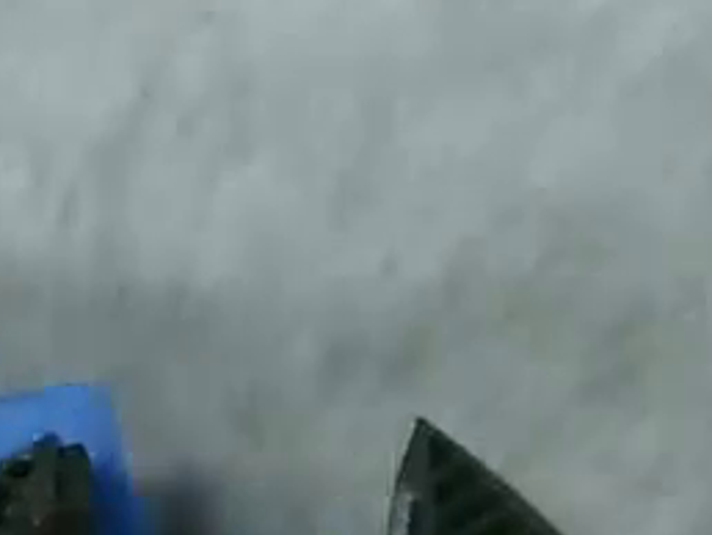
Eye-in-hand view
- I'd like the distance from the camera to point x=202, y=75. Measure in centimetres.
- 15.2 cm.
- I'd like the distance from the camera to point x=266, y=73. Measure in centimetres.
- 15.2 cm.
- I'd like the distance from the camera to point x=520, y=274. Measure in centimetres.
- 15.4 cm.
